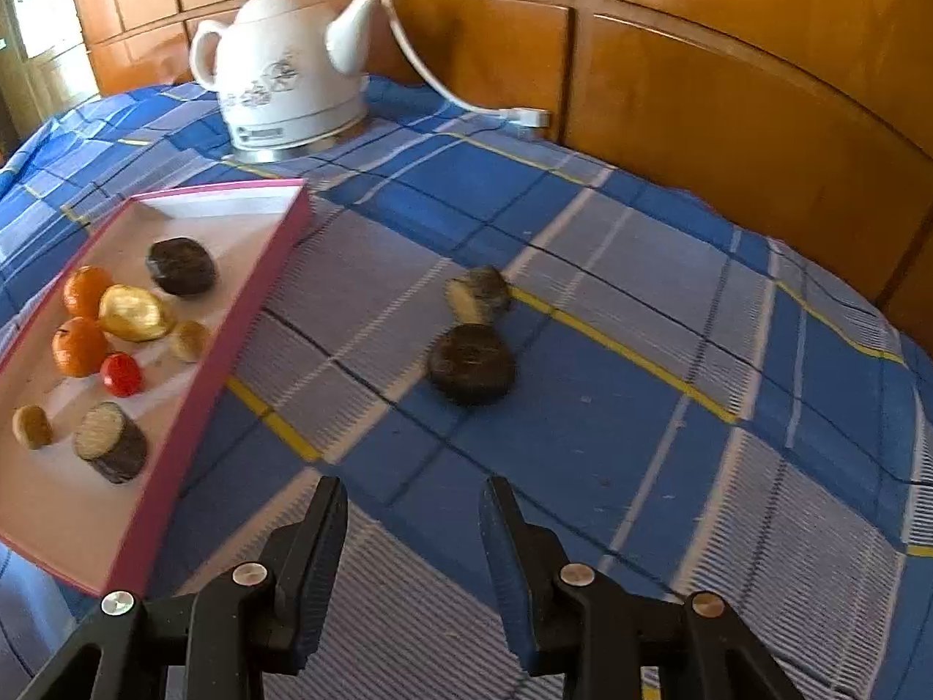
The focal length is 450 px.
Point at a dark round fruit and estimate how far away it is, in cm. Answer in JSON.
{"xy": [468, 363], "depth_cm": 21.6}
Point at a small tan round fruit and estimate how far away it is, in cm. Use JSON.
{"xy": [33, 430], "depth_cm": 19.8}
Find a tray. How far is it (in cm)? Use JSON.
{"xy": [94, 533], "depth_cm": 18.0}
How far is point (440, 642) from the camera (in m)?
0.158
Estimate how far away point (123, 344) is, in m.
0.255
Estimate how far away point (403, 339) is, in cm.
25.4
